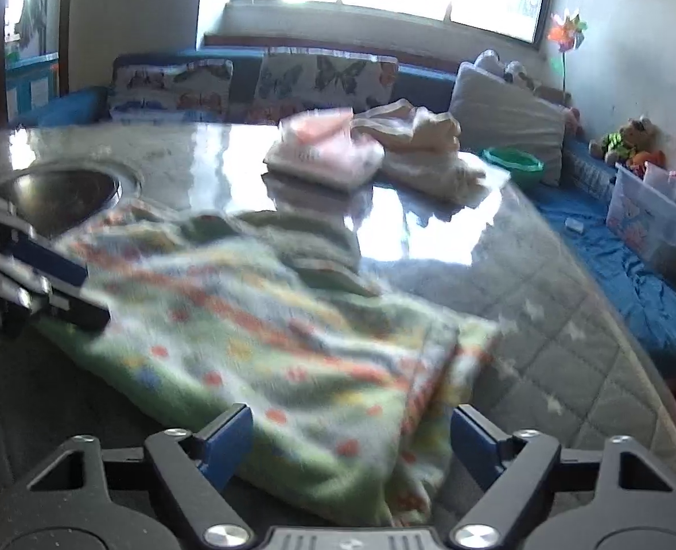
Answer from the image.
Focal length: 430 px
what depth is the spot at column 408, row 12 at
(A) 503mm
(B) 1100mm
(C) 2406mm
C
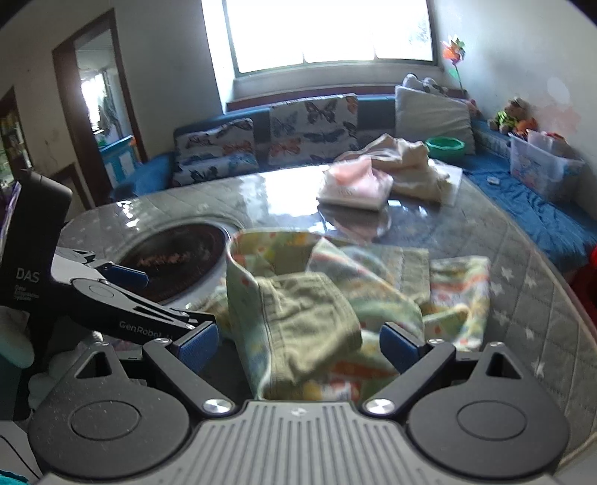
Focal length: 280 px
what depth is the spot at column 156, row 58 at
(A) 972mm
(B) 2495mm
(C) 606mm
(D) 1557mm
D
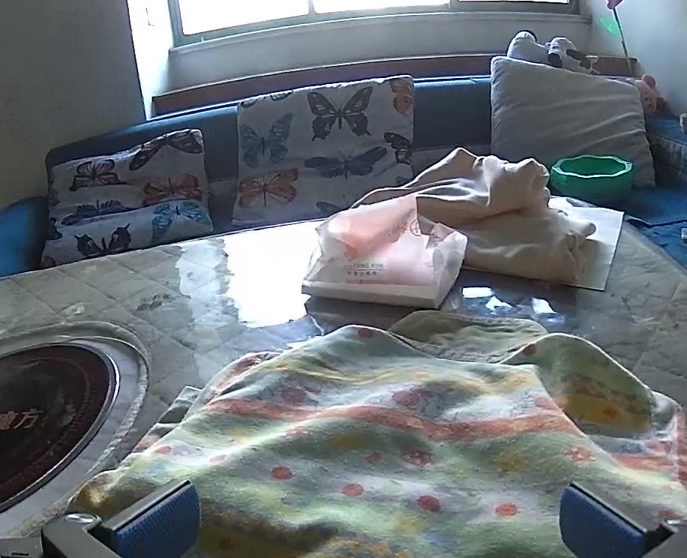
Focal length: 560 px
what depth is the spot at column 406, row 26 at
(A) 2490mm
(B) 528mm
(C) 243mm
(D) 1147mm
A
